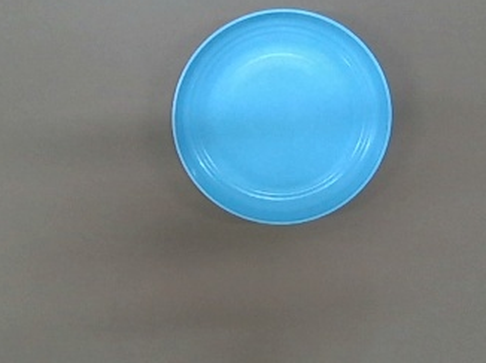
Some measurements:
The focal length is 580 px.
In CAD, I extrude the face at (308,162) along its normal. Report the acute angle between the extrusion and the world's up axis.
~2°

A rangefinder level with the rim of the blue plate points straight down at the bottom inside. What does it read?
~0.02 metres

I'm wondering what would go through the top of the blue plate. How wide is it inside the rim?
~0.19 metres

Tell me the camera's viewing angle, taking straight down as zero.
~18°

